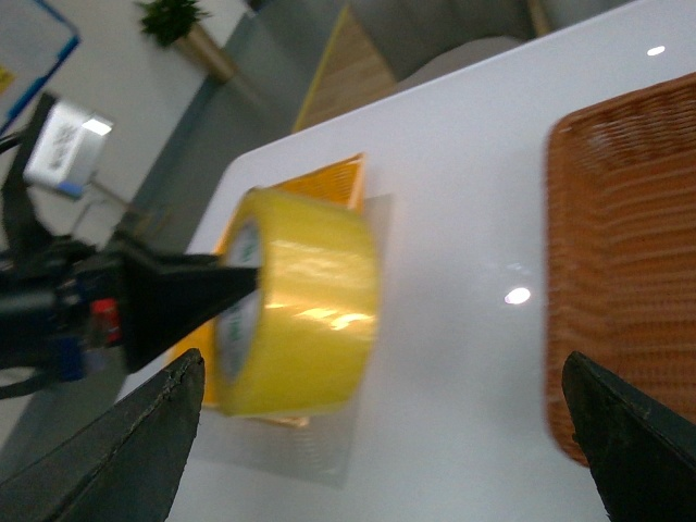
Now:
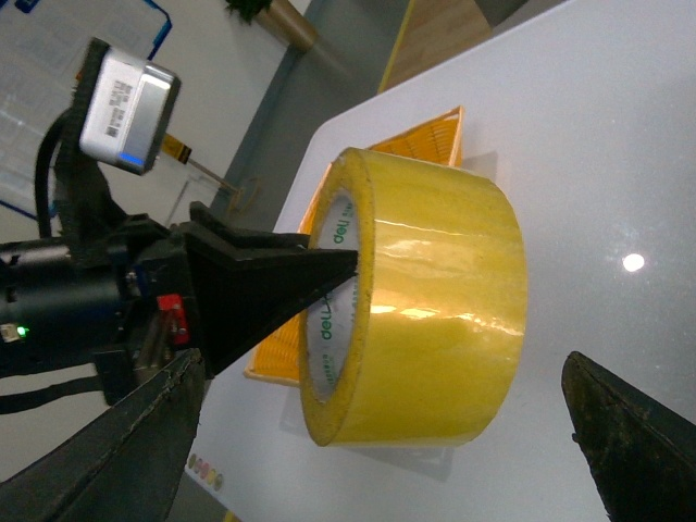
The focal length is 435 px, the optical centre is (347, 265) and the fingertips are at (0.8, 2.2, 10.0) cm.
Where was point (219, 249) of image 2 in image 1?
[146, 264]
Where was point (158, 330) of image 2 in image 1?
[94, 329]
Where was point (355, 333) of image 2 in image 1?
[255, 332]
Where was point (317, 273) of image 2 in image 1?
[227, 285]
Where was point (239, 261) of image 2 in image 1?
[163, 274]
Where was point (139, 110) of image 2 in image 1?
[80, 150]
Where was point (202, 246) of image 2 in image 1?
[133, 261]
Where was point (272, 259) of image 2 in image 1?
[190, 273]
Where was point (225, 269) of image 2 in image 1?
[151, 280]
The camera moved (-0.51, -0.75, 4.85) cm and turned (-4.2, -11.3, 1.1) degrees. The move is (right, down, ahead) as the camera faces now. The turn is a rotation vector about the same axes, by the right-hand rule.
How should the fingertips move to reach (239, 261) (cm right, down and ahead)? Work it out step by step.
Same point in image 1: (163, 274)
Lens distortion: small, but there's too little parallax to triangulate reliably
Estimated depth ≈ 16.1 cm
Right of the camera = (x − centre x) × depth / focal length = (239 − 347) × 16.1 / 435 = -4.0 cm
Down from the camera = (y − centre y) × depth / focal length = (261 − 265) × 16.1 / 435 = -0.1 cm
From the fingertips = (right, down, depth) − fingertips = (-4.0, -0.1, 16.1) − (0.8, 2.2, 10.0) = (-4.8, -2.3, 6.1) cm
If I closed now, would that point be between the fingertips? no
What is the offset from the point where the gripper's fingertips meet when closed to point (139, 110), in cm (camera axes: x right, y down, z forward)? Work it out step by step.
Same point in image 1: (80, 150)
Lens distortion: small
Without the rotation = (80, 150) rotated by (4.2, 11.3, -1.1) degrees = (180, 132)
Parallax in x = 180 − 139 = 41 px
Pixels from centre = 180 − 347 = -167 px
Depth = (focal length × move right − pixels from centre × move ahead) / parallax = (435 × (-0.51) − (-167) × 4.85) / 41 = (-221.85 − (-809.95)) / 41 = 588.1 / 41 = 14.3 cm
Right of the camera = (x − centre x) × depth / focal length = (139 − 347) × 14.3 / 435 = -6.8 cm
Down from the camera = (y − centre y) × depth / focal length = (110 − 265) × 14.3 / 435 = -5.1 cm
From the fingertips = (right, down, depth) − fingertips = (-6.8, -5.1, 14.3) − (0.8, 2.2, 10.0) = (-7.6, -7.3, 4.3) cm
If I closed now, would that point be between the fingertips? no
